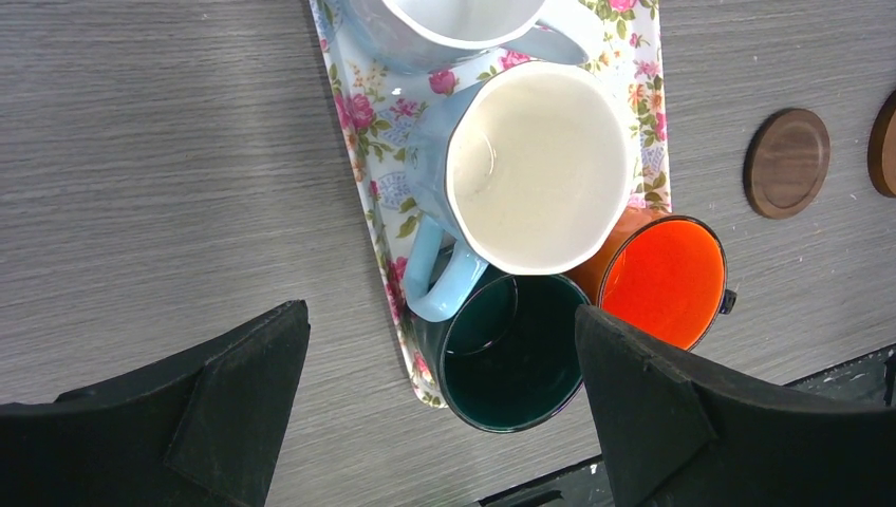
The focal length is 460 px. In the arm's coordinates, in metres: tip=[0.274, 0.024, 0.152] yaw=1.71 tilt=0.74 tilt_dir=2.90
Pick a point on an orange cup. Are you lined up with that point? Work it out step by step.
Orange cup: pixel (654, 275)
Where the gripper would land, going straight down: (374, 247)
Gap right in the image ≈ 0.169 m
Gap up in the image ≈ -0.021 m
Image right, in the arm's axes = (cos(yaw), sin(yaw)) = (cos(1.71), sin(1.71)) = (-0.139, 0.990)
Image up, in the arm's axes = (-sin(yaw), cos(yaw)) = (-0.990, -0.139)
Move = gap right · image right + gap up · image up = 0.169 · (-0.139, 0.990) + (-0.021) · (-0.990, -0.139) = (-0.003, 0.170) m
Goal = tip + move = (0.274, 0.024) + (-0.003, 0.170) = (0.271, 0.194) m
Length of the move = √((-0.003)² + 0.170²) = 0.170 m
Lined up (within 0.02 m)? 0.170 ≥ 0.02, so no
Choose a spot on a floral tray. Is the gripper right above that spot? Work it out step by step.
Floral tray: pixel (380, 99)
Where the gripper would land, going straight down: (374, 247)
Gap right in the image ≈ 0.007 m
Gap up in the image ≈ 0.084 m
Image right, in the arm's axes = (cos(yaw), sin(yaw)) = (cos(1.71), sin(1.71)) = (-0.139, 0.990)
Image up, in the arm's axes = (-sin(yaw), cos(yaw)) = (-0.990, -0.139)
Move = gap right · image right + gap up · image up = 0.007 · (-0.139, 0.990) + 0.084 · (-0.990, -0.139) = (-0.084, -0.005) m
Goal = tip + move = (0.274, 0.024) + (-0.084, -0.005) = (0.190, 0.019) m
Length of the move = √((-0.084)² + (-0.005)²) = 0.084 m
Lined up (within 0.02 m)? 0.084 ≥ 0.02, so no
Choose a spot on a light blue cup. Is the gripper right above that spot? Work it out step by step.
Light blue cup: pixel (521, 158)
Where the gripper would land, going straight down: (374, 247)
Gap right in the image ≈ 0.074 m
Gap up in the image ≈ 0.050 m
Image right, in the arm's axes = (cos(yaw), sin(yaw)) = (cos(1.71), sin(1.71)) = (-0.139, 0.990)
Image up, in the arm's axes = (-sin(yaw), cos(yaw)) = (-0.990, -0.139)
Move = gap right · image right + gap up · image up = 0.074 · (-0.139, 0.990) + 0.050 · (-0.990, -0.139) = (-0.060, 0.066) m
Goal = tip + move = (0.274, 0.024) + (-0.060, 0.066) = (0.214, 0.090) m
Length of the move = √((-0.060)² + 0.066²) = 0.089 m
Lined up (within 0.02 m)? 0.089 ≥ 0.02, so no
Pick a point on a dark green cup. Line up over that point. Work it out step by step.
Dark green cup: pixel (499, 353)
Where the gripper would land, going straight down: (374, 247)
Gap right in the image ≈ 0.079 m
Gap up in the image ≈ -0.076 m
Image right, in the arm's axes = (cos(yaw), sin(yaw)) = (cos(1.71), sin(1.71)) = (-0.139, 0.990)
Image up, in the arm's axes = (-sin(yaw), cos(yaw)) = (-0.990, -0.139)
Move = gap right · image right + gap up · image up = 0.079 · (-0.139, 0.990) + (-0.076) · (-0.990, -0.139) = (0.064, 0.089) m
Goal = tip + move = (0.274, 0.024) + (0.064, 0.089) = (0.338, 0.113) m
Length of the move = √(0.064² + 0.089²) = 0.110 m
Lined up to begin with (within 0.02 m)? 0.110 ≥ 0.02, so no
